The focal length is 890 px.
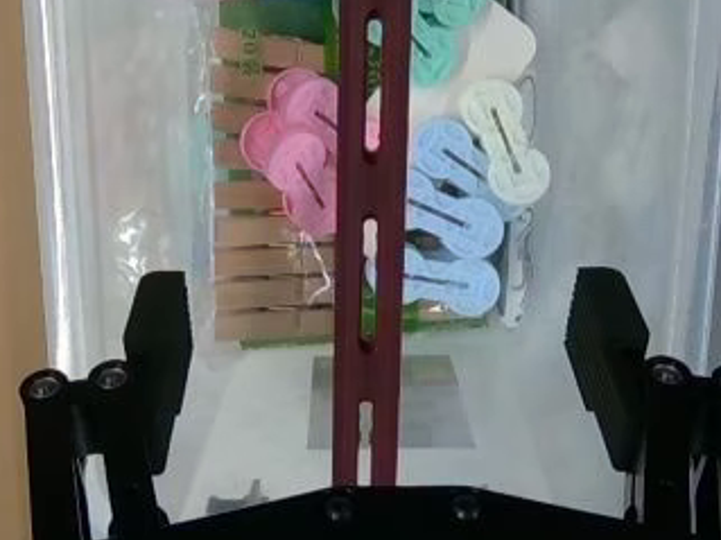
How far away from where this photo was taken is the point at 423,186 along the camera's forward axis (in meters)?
0.361

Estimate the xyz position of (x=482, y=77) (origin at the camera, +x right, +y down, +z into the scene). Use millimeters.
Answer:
(50, -80, 366)

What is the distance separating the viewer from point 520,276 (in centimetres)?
39.8

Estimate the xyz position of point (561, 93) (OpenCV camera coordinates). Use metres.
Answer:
(0.088, -0.077, 0.387)

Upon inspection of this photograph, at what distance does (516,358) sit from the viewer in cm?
40.8

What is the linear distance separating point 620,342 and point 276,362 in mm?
241

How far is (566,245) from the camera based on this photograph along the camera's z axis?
40.4cm

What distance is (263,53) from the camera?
35.7 cm

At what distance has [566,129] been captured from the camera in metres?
0.391

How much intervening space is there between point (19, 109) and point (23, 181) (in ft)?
0.123

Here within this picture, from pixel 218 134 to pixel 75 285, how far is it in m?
0.125

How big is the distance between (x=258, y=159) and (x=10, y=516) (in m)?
0.282

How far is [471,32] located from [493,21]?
11 millimetres

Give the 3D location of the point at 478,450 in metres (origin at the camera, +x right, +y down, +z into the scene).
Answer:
(0.044, 0.068, 0.345)

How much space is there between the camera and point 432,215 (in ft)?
1.191

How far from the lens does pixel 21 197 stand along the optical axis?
1.477 feet

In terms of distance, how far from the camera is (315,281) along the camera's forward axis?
382mm

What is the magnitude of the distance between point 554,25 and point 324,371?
0.179 metres
